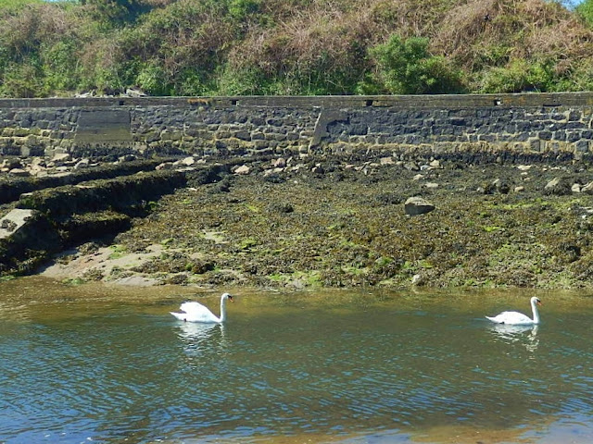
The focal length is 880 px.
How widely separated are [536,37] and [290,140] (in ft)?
28.5

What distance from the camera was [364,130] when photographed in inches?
926

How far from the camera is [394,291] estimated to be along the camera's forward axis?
35.5 feet

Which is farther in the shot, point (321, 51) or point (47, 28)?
point (47, 28)

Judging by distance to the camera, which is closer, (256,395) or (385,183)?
(256,395)

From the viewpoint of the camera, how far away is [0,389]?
7.33 m

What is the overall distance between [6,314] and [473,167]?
13.6 metres

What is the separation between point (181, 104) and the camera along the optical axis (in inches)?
1017

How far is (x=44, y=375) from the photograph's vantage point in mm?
7734

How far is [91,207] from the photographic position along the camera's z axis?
49.2 feet

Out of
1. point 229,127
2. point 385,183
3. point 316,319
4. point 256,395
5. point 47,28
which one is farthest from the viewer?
point 47,28

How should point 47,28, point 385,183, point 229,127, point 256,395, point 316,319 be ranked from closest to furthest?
point 256,395 → point 316,319 → point 385,183 → point 229,127 → point 47,28

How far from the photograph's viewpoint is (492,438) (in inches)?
239

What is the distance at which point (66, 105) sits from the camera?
89.2 ft

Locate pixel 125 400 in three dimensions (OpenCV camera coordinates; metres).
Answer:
(-1.39, 1.45, 7.09)

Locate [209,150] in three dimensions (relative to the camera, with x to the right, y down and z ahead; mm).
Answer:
(-2523, -2091, 25500)

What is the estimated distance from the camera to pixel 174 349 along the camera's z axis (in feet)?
28.1

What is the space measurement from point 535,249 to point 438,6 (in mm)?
20281

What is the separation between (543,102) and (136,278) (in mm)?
13320

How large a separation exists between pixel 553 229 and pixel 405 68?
13470 mm

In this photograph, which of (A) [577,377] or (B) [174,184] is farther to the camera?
(B) [174,184]

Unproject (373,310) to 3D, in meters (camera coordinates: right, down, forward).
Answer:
(0.88, 1.00, 9.92)

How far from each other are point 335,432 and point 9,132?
23848mm
